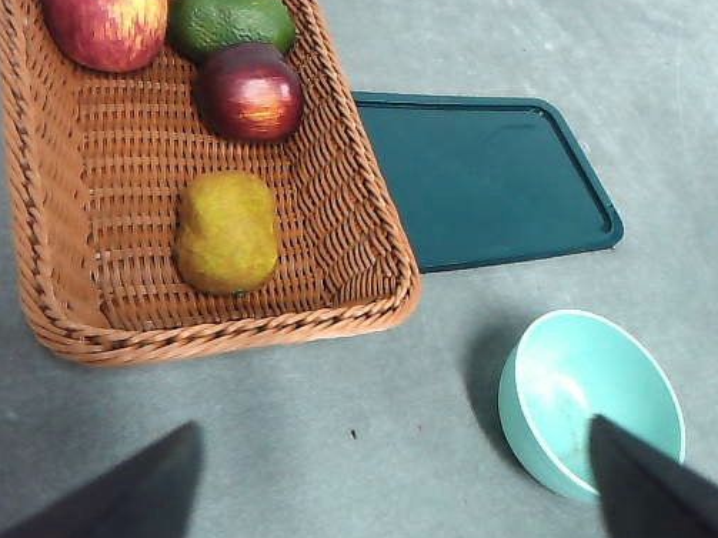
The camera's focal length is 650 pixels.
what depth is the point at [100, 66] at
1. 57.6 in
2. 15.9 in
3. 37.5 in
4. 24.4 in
2
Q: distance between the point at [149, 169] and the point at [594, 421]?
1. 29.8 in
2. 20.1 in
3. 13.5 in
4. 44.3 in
3
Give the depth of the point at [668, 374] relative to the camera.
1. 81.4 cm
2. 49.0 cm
2
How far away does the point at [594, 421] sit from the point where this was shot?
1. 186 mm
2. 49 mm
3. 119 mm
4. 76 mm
3
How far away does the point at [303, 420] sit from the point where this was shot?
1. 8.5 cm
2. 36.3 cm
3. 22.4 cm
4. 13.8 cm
2
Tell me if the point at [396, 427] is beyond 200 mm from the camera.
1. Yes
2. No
1
